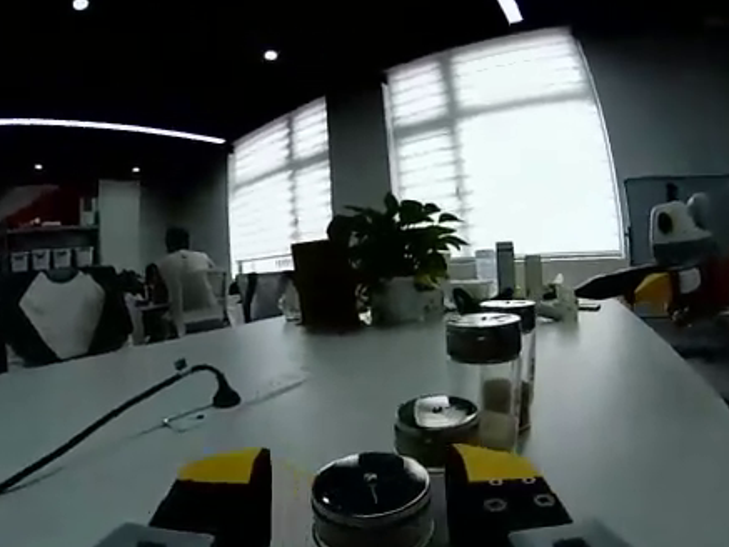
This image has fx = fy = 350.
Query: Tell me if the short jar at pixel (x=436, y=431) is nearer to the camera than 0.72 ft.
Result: yes
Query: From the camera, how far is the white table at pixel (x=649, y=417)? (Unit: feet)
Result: about 0.8 ft
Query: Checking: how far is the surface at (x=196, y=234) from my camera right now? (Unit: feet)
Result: about 15.3 ft
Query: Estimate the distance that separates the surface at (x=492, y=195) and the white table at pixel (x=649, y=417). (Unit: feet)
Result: about 7.8 ft
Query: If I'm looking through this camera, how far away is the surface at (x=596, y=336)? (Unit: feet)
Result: about 1.9 ft
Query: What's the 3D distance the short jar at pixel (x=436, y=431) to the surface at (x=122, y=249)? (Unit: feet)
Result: about 17.1 ft
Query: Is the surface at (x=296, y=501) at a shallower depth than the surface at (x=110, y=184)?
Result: yes
